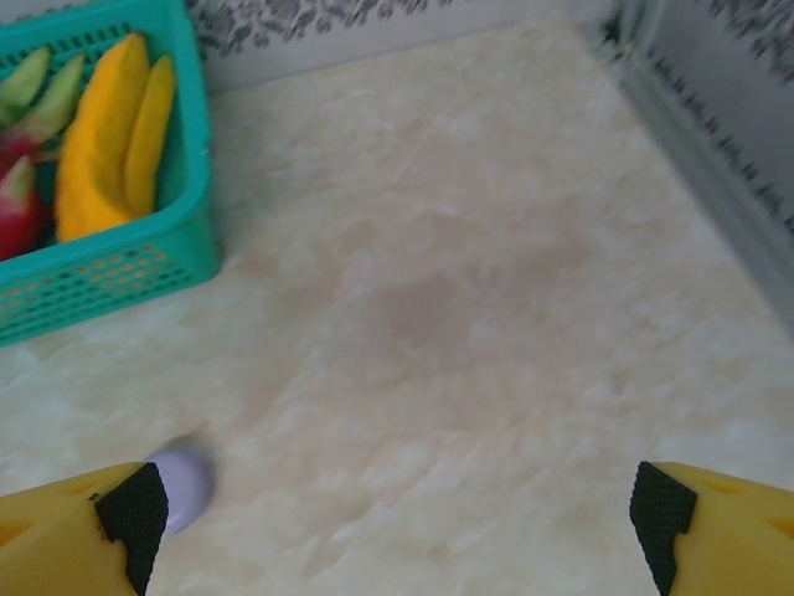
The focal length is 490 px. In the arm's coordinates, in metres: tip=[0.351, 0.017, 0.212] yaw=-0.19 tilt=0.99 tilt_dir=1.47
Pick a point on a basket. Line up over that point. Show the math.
Basket: pixel (56, 286)
Where the gripper would land: (446, 555)
Error right in the picture ≈ -0.232 m
Error up in the picture ≈ 0.149 m
Picture right, in the arm's axes = (cos(yaw), sin(yaw)) = (cos(-0.19), sin(-0.19)) = (0.982, -0.189)
Picture up, in the arm's axes = (-sin(yaw), cos(yaw)) = (0.189, 0.982)
Move = error right × picture right + error up × picture up = -0.232 × (0.982, -0.189) + 0.149 × (0.189, 0.982) = (-0.200, 0.190) m
New position = tip + move = (0.351, 0.017) + (-0.200, 0.190) = (0.151, 0.207) m
Length of the move = √((-0.200)² + 0.190²) = 0.276 m
Lined up to begin with (within 0.02 m)? 0.276 ≥ 0.02, so no
